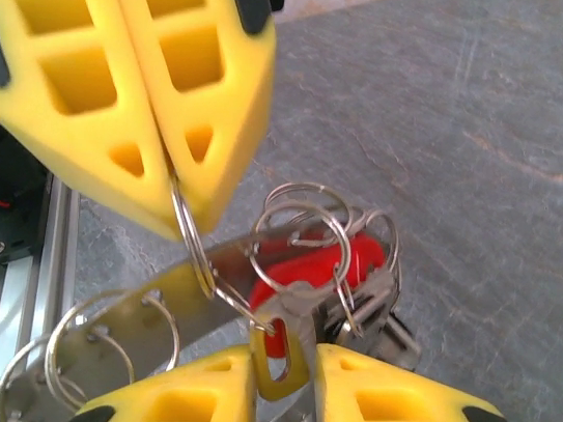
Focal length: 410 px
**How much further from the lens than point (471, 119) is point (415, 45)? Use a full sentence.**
How much farther point (415, 45) is than point (471, 119) from the camera: 4.8 inches.

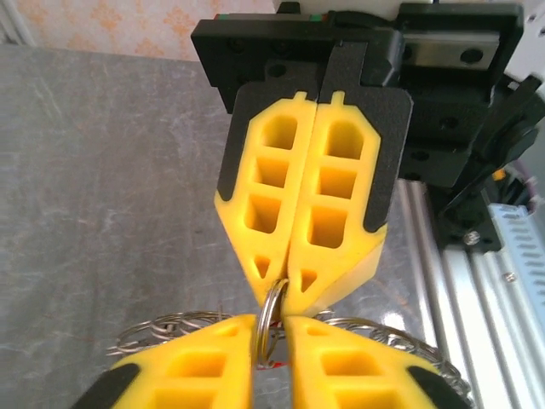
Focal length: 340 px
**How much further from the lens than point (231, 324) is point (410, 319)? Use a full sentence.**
How much farther point (410, 319) is than point (231, 324) from the camera: 9.0 inches.

